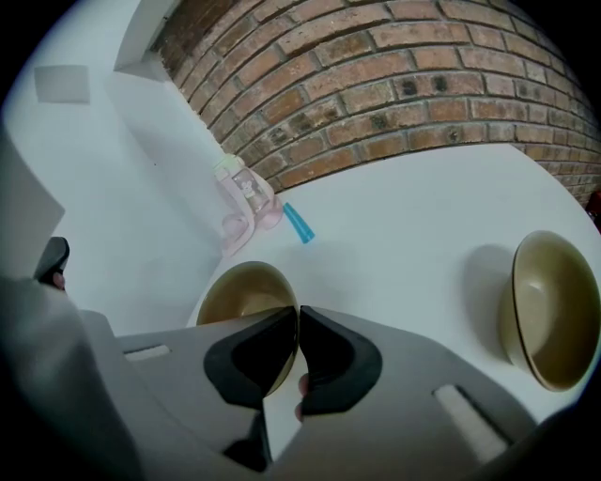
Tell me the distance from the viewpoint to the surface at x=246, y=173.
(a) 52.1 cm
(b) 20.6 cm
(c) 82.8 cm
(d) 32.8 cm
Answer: d
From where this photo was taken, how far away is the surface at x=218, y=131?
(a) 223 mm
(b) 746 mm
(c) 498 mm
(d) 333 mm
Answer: d
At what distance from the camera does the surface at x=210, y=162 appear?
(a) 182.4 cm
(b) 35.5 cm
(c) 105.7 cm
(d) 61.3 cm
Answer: b
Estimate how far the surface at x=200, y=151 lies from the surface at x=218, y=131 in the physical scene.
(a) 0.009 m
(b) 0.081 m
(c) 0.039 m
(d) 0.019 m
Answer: b
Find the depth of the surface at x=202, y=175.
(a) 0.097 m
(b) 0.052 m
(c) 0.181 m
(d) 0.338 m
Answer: d
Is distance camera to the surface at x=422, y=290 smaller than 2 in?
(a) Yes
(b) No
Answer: b
